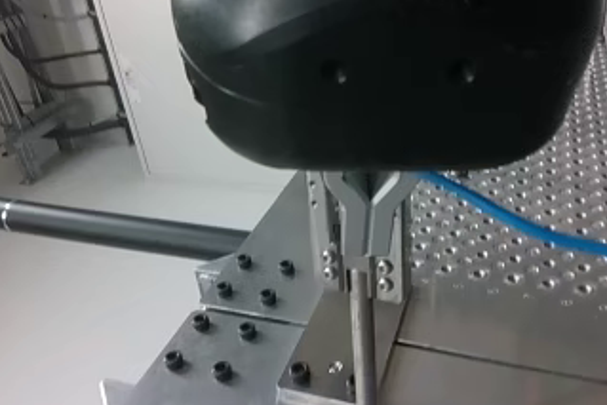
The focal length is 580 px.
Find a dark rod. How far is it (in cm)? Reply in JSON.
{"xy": [139, 234], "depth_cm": 49.1}
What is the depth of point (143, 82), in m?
1.755
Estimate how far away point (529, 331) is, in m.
0.318
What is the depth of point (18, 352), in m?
1.339
